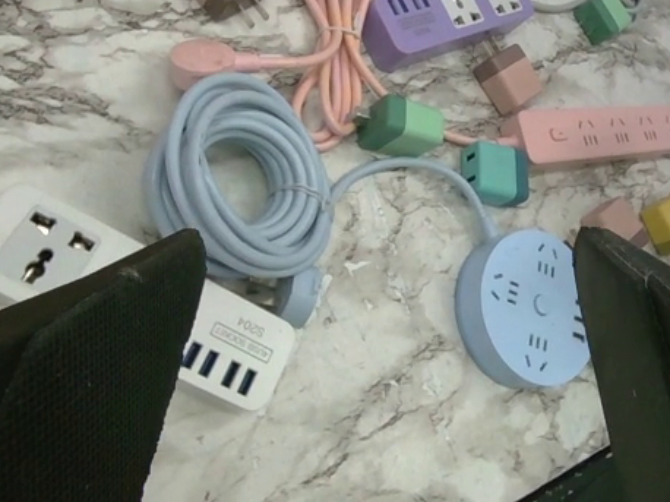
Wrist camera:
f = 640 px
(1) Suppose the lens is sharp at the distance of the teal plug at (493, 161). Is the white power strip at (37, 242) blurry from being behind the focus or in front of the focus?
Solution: in front of the focus
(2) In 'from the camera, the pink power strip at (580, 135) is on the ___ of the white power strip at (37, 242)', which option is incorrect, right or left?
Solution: left
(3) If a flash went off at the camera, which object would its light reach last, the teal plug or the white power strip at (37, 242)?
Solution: the teal plug
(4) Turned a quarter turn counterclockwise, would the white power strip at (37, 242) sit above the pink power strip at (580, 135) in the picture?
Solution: no
